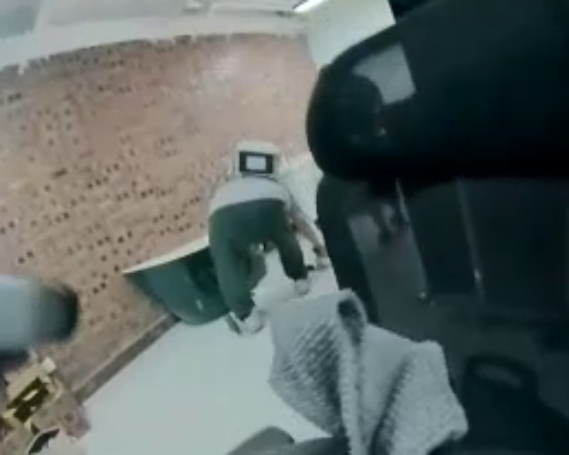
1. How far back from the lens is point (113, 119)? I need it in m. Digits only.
2.89
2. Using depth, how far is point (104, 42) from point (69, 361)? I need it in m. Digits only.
2.70
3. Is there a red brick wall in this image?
yes
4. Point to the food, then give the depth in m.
no food in view
